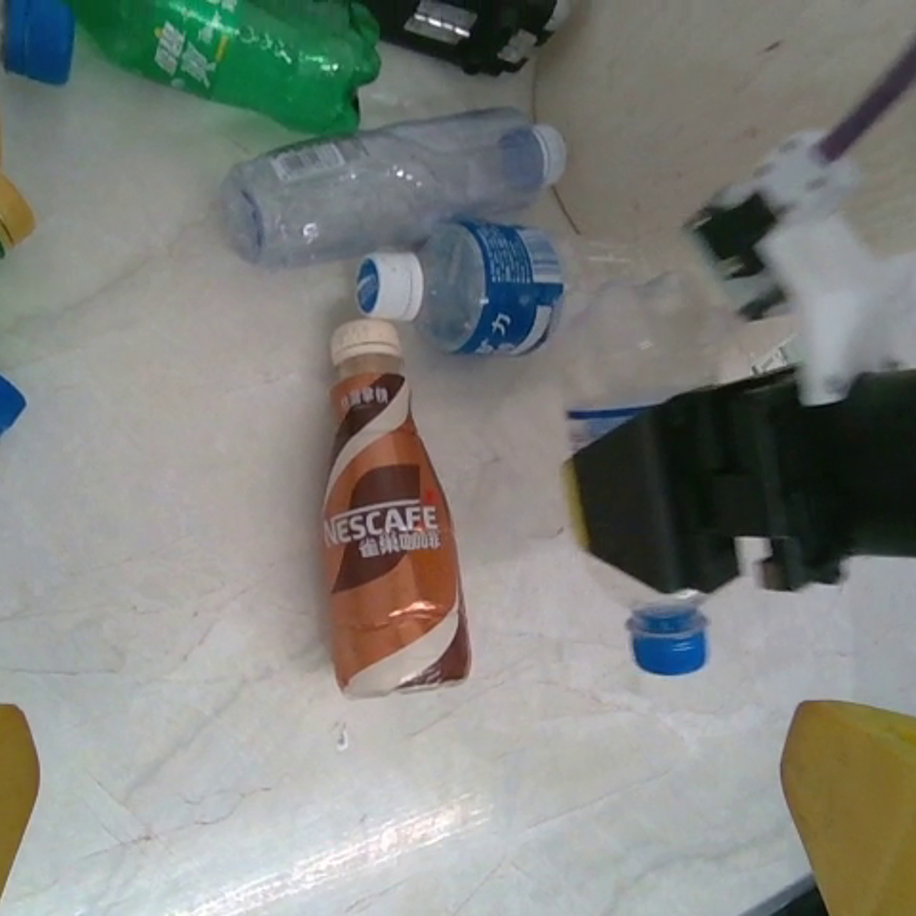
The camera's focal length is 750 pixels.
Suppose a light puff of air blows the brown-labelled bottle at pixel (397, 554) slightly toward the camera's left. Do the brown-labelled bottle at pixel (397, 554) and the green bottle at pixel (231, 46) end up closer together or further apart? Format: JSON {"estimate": "closer together"}
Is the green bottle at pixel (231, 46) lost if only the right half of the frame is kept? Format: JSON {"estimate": "yes"}
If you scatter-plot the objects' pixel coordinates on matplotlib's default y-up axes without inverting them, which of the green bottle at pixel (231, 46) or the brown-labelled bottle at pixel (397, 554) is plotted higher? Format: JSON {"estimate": "the brown-labelled bottle"}
